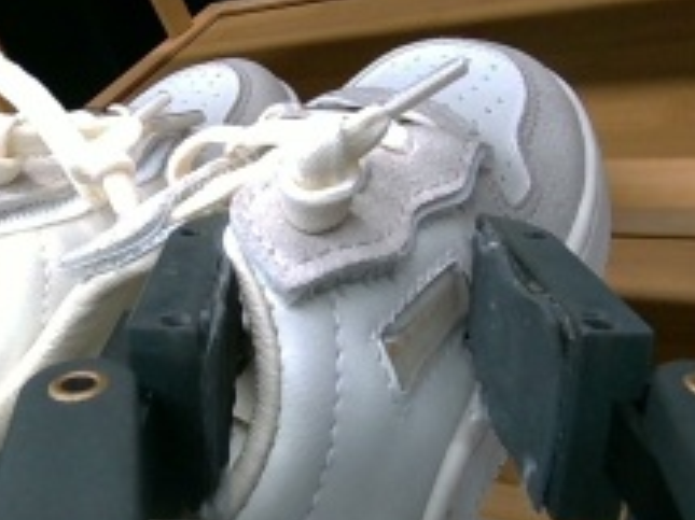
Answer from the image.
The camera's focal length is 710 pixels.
Looking through the camera, pixel (583, 424) is about 7.5 centimetres away.
Compared with pixel (366, 343), pixel (111, 260) is farther from the lens by 2.3 centimetres.
From the lens, pixel (370, 240) is about 9.5 centimetres away.
Pixel (269, 424) lies at roughly 8.4 centimetres from the camera.
